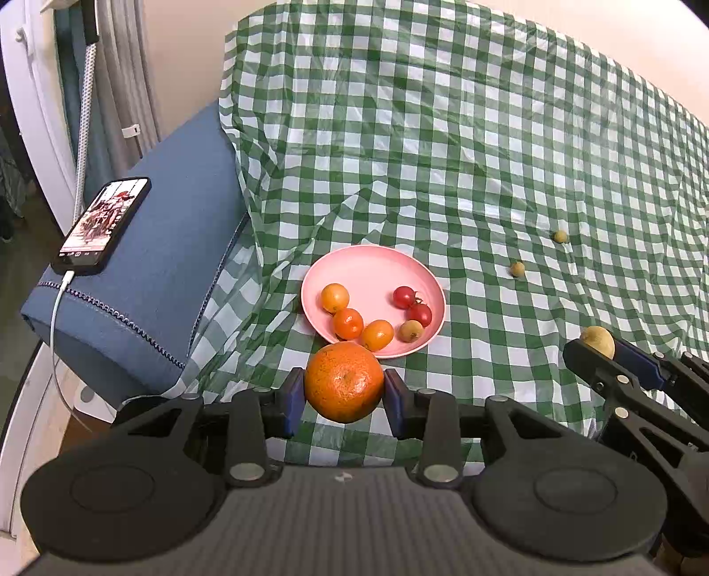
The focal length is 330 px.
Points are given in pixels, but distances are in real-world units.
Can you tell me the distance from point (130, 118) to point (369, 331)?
2.656 ft

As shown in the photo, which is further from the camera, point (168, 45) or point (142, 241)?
point (168, 45)

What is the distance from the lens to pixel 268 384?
37.0 cm

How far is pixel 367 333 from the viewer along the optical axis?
15.74 inches

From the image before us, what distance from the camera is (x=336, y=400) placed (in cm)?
12.0

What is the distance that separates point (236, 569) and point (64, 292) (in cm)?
32.7

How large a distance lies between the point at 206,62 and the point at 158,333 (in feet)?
2.90

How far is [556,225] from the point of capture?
606 millimetres

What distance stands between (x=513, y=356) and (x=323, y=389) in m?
0.39

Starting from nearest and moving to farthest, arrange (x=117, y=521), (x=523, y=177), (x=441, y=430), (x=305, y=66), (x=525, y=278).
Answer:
1. (x=117, y=521)
2. (x=441, y=430)
3. (x=525, y=278)
4. (x=305, y=66)
5. (x=523, y=177)

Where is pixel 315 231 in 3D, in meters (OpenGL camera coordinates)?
(-0.049, 0.105, -0.532)

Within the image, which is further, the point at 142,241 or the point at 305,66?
the point at 305,66

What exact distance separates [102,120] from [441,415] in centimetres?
94.7

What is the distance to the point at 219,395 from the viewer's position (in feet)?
1.14

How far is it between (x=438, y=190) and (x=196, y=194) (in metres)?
0.48

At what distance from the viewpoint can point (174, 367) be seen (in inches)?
11.95

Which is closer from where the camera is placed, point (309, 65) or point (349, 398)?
point (349, 398)

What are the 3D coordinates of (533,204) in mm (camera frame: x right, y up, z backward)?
(408, 198, -614)

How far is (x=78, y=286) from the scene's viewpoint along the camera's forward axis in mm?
242

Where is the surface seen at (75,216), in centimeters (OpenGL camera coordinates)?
(-64.9, 19.1, -57.6)

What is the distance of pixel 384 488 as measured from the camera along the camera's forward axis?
0.06 m

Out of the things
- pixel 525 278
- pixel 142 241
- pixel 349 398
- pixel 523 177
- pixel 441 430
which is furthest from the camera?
pixel 523 177

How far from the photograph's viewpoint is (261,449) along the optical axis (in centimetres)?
6.7
